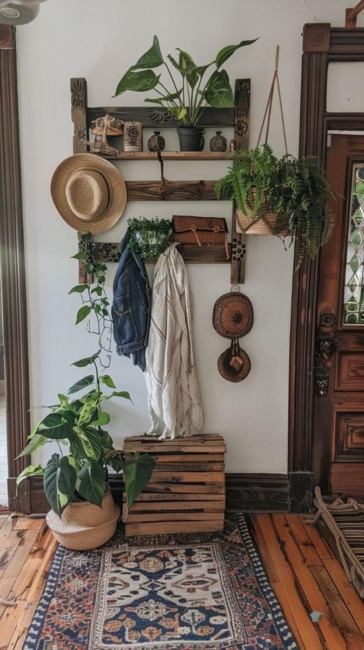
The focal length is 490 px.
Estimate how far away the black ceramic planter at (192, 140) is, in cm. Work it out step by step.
Edges: (178, 139), (204, 139)
Actual size: about 12.6 cm
Apparent size = 204 - 178 = 26 px
Distance from the camera = focal length * actual size / apparent size = 490 * 12.6 / 26 = 237.5 cm
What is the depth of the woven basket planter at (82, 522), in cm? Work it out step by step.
Edges: (50, 530), (119, 510)
Actual size: about 34.5 cm
Apparent size = sqrt((119 - 50)^2 + (530 - 510)^2) = 72 px
Distance from the camera = focal length * actual size / apparent size = 490 * 34.5 / 72 = 234.8 cm
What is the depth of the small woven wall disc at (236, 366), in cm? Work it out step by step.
Edges: (231, 346), (231, 382)
Actual size: about 19.2 cm
Apparent size = 382 - 346 = 36 px
Distance from the camera = focal length * actual size / apparent size = 490 * 19.2 / 36 = 261.3 cm
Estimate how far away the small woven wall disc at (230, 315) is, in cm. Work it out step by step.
Edges: (233, 291), (233, 340)
Actual size: about 26.1 cm
Apparent size = 340 - 291 = 49 px
Distance from the camera = focal length * actual size / apparent size = 490 * 26.1 / 49 = 261.0 cm
